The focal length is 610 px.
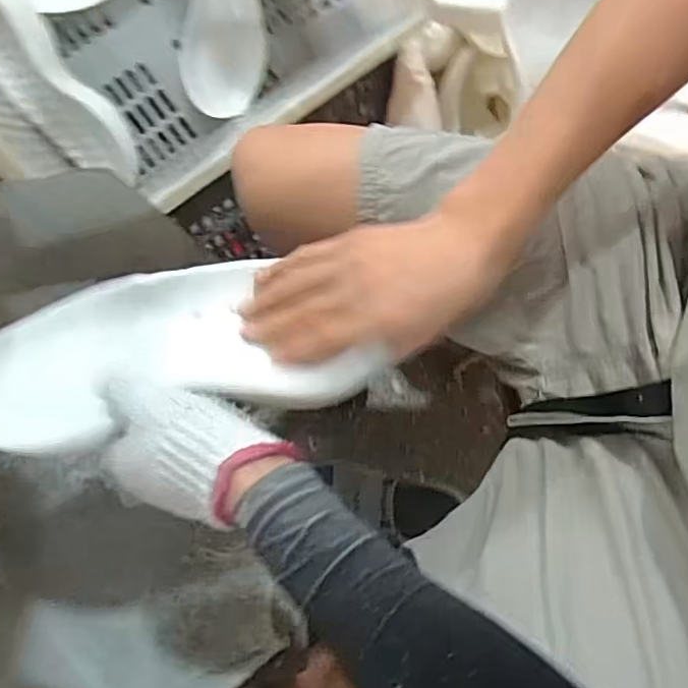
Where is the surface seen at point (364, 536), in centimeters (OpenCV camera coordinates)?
(1.2, 10.0, 33.8)

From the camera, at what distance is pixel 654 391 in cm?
39.9

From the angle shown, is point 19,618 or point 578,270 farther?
point 19,618

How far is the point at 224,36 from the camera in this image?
3.050ft

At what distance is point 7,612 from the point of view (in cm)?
62.3

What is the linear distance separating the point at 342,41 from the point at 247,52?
0.17 m

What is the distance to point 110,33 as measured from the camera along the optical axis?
3.043ft

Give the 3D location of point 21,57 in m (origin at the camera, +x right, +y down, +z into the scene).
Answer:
(-0.448, -0.401, 0.840)

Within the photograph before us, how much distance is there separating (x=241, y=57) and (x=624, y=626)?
35.93 inches

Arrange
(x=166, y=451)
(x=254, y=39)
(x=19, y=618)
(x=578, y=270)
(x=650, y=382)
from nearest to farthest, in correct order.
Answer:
(x=166, y=451) < (x=650, y=382) < (x=578, y=270) < (x=19, y=618) < (x=254, y=39)

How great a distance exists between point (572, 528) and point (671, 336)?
14.4 cm

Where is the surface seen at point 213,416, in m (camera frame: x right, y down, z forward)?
(-0.076, 0.041, 0.371)

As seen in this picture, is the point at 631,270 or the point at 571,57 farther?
the point at 631,270

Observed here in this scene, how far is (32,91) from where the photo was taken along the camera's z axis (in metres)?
0.87

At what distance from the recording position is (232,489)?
0.34 meters

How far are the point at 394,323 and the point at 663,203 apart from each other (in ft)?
0.85

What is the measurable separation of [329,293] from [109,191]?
23.8 centimetres

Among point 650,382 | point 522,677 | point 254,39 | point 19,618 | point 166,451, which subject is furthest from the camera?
point 254,39

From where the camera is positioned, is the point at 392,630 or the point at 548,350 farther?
the point at 548,350

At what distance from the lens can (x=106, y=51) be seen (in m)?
0.93

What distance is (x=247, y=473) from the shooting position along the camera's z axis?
13.67 inches

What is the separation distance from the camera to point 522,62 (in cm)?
74.5

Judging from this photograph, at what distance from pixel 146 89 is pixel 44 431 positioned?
2.306ft
